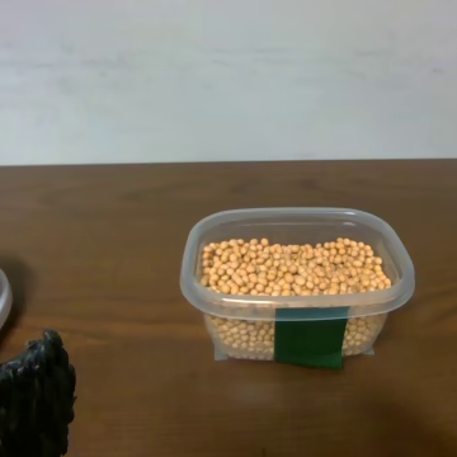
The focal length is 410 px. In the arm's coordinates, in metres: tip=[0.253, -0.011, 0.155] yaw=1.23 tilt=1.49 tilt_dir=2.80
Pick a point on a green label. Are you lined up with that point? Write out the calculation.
Green label: pixel (310, 337)
Going straight down, the gripper lands: below the picture
Offset right in the picture ≈ 0.027 m
Offset up in the picture ≈ 0.133 m
Picture right, in the arm's axes = (cos(yaw), sin(yaw)) = (cos(1.23), sin(1.23)) = (0.334, 0.942)
Picture up, in the arm's axes = (-sin(yaw), cos(yaw)) = (-0.942, 0.334)
Move = offset right × picture right + offset up × picture up = 0.027 × (0.334, 0.942) + 0.133 × (-0.942, 0.334) = (-0.116, 0.070) m
Goal = tip + move = (0.253, -0.011) + (-0.116, 0.070) = (0.137, 0.059) m
Distance to move = √((-0.116)² + 0.070²) = 0.135 m
Lined up (within 0.02 m)? 0.135 ≥ 0.02, so no
